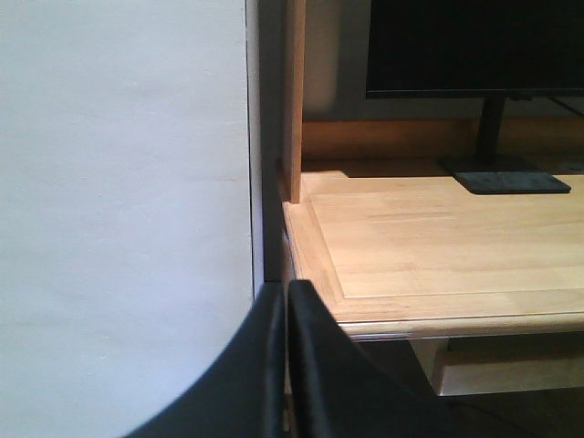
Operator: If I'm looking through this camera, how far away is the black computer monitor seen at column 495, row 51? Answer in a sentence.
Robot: Looking through the camera, the black computer monitor seen at column 495, row 51 is about 0.706 meters away.
